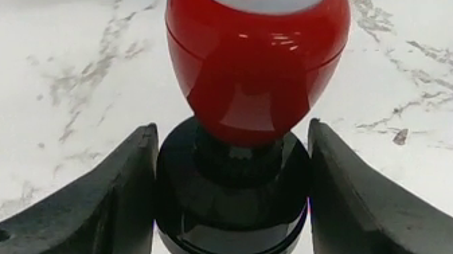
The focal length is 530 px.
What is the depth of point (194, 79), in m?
0.10
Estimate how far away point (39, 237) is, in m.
0.07
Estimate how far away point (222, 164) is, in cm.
11.9
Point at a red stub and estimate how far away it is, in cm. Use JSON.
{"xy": [257, 14], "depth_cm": 9.0}
